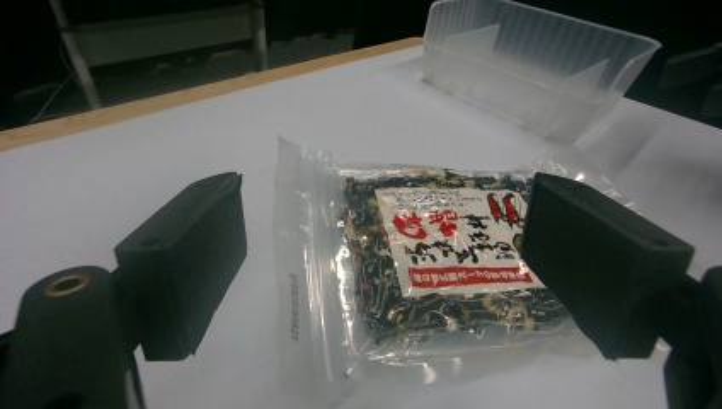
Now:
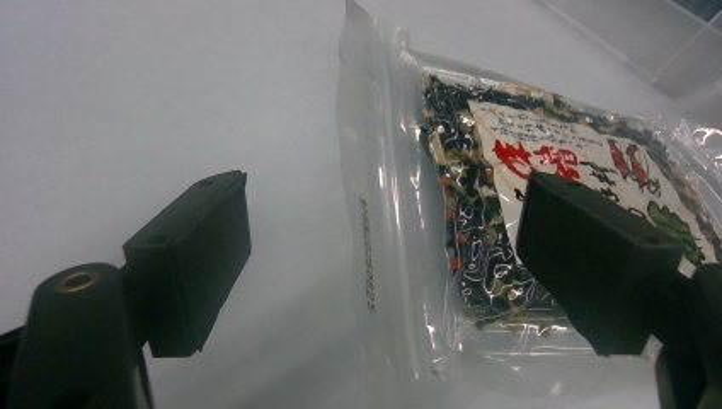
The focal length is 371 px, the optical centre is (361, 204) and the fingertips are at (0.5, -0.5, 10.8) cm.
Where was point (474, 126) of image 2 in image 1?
[377, 208]
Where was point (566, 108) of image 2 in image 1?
[455, 177]
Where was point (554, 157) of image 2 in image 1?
[438, 217]
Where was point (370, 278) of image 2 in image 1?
[295, 321]
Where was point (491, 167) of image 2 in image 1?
[387, 235]
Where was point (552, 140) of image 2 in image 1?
[439, 205]
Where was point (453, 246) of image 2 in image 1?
[359, 293]
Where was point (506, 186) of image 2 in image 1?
[398, 246]
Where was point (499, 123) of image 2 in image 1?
[397, 201]
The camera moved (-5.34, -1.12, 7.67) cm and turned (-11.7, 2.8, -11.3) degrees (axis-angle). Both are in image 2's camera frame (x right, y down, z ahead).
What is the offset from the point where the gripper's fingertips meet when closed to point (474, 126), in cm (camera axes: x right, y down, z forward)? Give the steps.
Same point in image 1: (377, 208)
Lens distortion: small
Corrected for the turn = (377, 208) rotated by (11.7, -2.8, 11.3) degrees = (365, 133)
Parallax in x = 365 - 474 = -109 px
Pixels from centre = 365 - 361 = 4 px
Depth = (focal length * move right - pixels from centre * move ahead) / parallax = (371 * (-5.34) - 4 * 7.67) / (-109) = (-1981.14 - 30.68) / (-109) = -2011.82 / (-109) = 18.5 cm
Right of the camera = (x - centre x) * depth / focal length = (474 - 361) * 18.5 / 371 = 5.6 cm
Down from the camera = (y - centre y) * depth / focal length = (126 - 204) * 18.5 / 371 = -3.9 cm
Offset = (right, down, depth) - fingertips = (5.6, -3.9, 18.5) - (0.5, -0.5, 10.8) = (5.1, -3.4, 7.7) cm
Between the fingers? no
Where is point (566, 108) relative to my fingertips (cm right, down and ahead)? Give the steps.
Same point in image 1: (455, 177)
Lens distortion: small
Corrected for the turn = (455, 177) rotated by (11.7, -2.8, 11.3) degrees = (450, 118)
Parallax in x = 450 - 566 = -116 px
Pixels from centre = 450 - 361 = 89 px
Depth = (focal length * move right - pixels from centre * move ahead) / parallax = (371 * (-5.34) - 89 * 7.67) / (-116) = (-1981.14 - 682.63) / (-116) = -2663.77 / (-116) = 23.0 cm
Right of the camera: about 12.9 cm
Down from the camera: about -6.0 cm
Offset = (right, down, depth) - fingertips = (12.9, -6.0, 23.0) - (0.5, -0.5, 10.8) = (12.4, -5.5, 12.2) cm
Between the fingers? no
